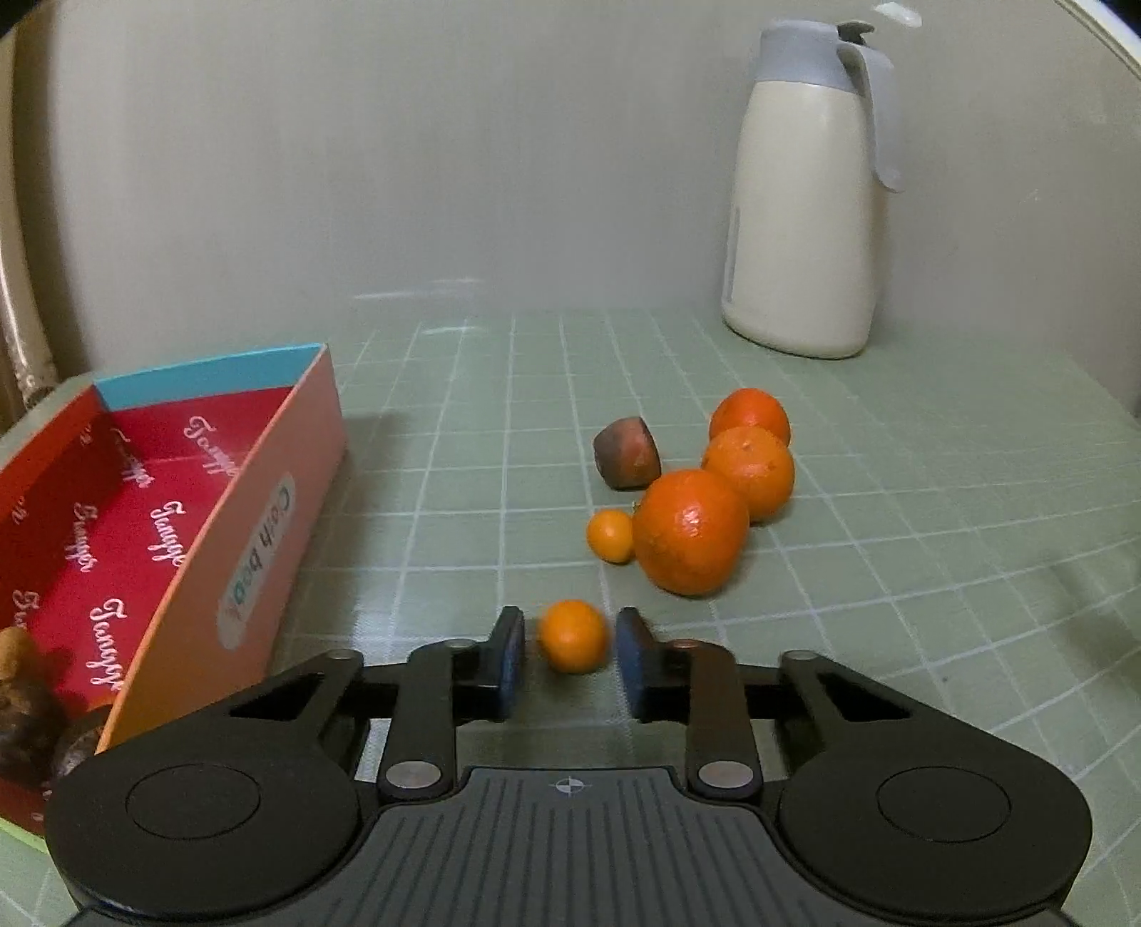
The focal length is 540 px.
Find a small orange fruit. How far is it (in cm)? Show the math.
Position in the image: (750, 458)
Opposite edges: (721, 432), (786, 501)
Size in pixels = sqrt((786 - 721)^2 + (501 - 432)^2) = 95 px
True size ≈ 3.8 cm
Distance = focal length * true size / size in pixels = 540 * 3.8 / 95 = 21.6 cm
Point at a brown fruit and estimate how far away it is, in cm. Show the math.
Position in the image: (627, 461)
Opposite edges: (614, 421), (637, 488)
Size in pixels = sqrt((637 - 614)^2 + (488 - 421)^2) = 71 px
True size ≈ 3.0 cm
Distance = focal length * true size / size in pixels = 540 * 3.0 / 71 = 22.8 cm
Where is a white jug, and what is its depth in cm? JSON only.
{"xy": [818, 152], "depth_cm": 27.9}
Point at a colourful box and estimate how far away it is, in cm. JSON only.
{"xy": [160, 506], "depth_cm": 21.5}
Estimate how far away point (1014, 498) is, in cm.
22.7
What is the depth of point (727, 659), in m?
0.095
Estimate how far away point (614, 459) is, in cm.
22.1
